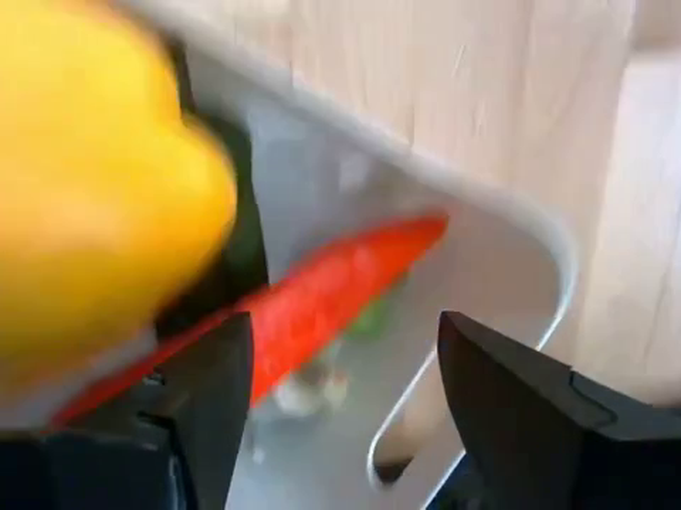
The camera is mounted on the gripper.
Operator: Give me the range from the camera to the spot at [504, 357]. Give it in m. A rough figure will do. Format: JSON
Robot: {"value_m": 0.08}
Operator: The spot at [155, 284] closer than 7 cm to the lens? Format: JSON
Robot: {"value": false}
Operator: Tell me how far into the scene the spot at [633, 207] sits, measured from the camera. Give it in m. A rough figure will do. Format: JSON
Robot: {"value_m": 0.22}
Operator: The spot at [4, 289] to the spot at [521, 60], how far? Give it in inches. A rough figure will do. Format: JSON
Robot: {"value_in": 7}
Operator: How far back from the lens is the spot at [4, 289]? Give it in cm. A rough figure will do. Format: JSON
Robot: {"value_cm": 9}
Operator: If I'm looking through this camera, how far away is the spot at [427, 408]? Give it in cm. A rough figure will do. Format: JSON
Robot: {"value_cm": 23}
